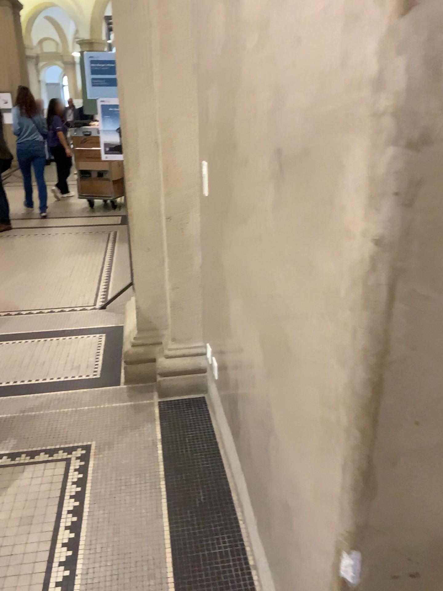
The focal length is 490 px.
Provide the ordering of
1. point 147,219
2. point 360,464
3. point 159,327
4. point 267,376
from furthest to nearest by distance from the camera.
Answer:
1. point 159,327
2. point 147,219
3. point 267,376
4. point 360,464

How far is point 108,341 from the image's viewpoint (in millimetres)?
3250

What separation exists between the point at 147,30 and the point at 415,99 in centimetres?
200

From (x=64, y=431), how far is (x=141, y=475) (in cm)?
52

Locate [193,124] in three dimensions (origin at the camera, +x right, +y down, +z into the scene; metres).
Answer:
(-0.13, -0.77, 2.25)

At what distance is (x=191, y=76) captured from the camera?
2.18m

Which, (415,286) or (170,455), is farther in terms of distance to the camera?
(170,455)

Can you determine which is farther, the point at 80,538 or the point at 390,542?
the point at 80,538

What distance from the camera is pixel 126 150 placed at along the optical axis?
2459 millimetres

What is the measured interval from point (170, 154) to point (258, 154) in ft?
3.86

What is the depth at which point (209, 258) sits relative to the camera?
2.19m

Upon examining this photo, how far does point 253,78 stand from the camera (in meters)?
1.22

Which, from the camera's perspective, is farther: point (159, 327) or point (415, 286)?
point (159, 327)

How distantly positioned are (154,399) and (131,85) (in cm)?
158

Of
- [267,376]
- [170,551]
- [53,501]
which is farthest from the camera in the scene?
[53,501]

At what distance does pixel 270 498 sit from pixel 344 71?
109cm

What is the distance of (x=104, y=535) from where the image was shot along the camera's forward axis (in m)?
1.79

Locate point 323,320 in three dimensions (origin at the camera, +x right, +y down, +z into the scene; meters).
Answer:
(0.17, 0.05, 0.83)

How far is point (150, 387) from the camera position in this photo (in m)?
2.72

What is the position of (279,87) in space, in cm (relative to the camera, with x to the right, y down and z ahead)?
(12, -42, 101)

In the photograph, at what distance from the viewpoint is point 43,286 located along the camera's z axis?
4336 mm

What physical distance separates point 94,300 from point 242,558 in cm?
270

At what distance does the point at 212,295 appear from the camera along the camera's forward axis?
2207mm
